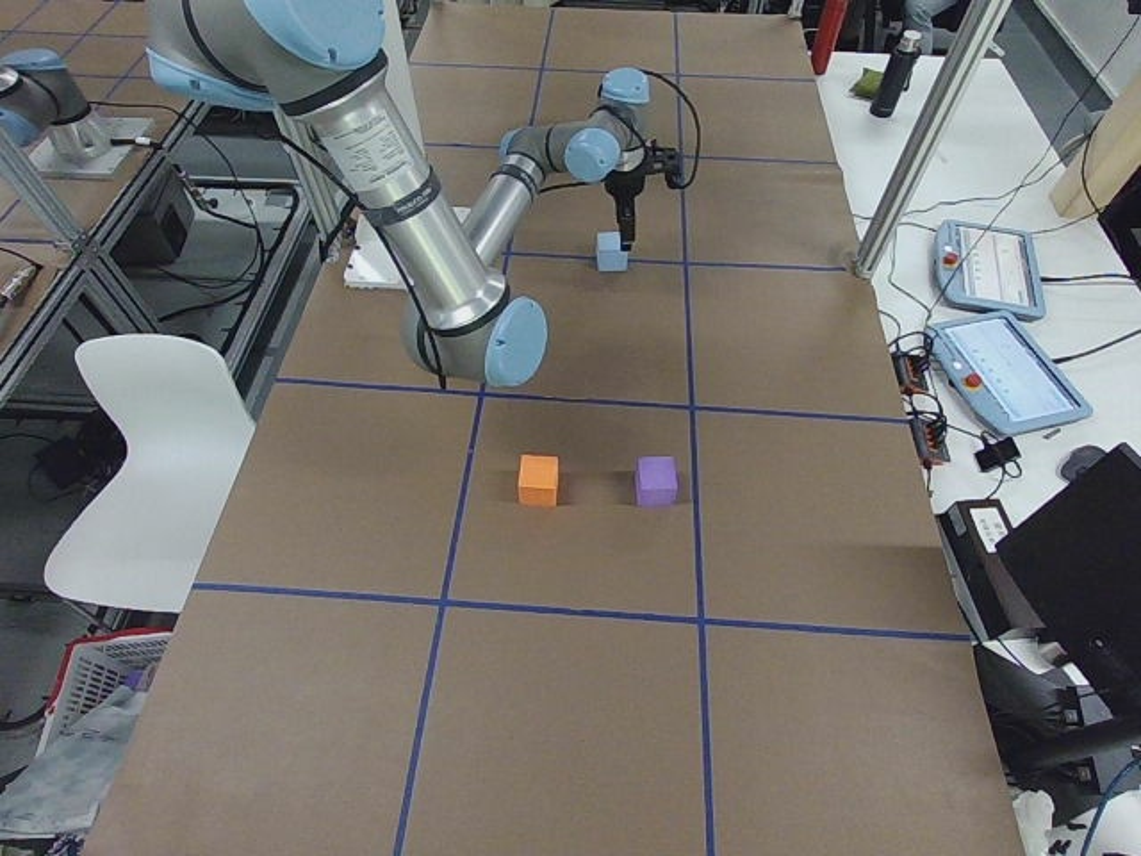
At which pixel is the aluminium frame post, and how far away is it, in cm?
(977, 29), 101.8 cm
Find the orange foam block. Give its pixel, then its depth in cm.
(539, 475), 107.7 cm
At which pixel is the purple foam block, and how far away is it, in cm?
(656, 475), 108.2 cm
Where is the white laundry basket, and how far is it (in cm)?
(102, 689), 164.9 cm
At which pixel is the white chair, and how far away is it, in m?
(180, 409), 1.531 m
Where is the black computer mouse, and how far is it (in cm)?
(1077, 459), 128.0 cm
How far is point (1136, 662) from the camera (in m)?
0.826
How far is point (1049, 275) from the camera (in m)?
1.579
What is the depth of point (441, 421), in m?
1.213
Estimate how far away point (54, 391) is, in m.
2.143
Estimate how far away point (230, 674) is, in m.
0.957
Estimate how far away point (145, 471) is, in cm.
160.7
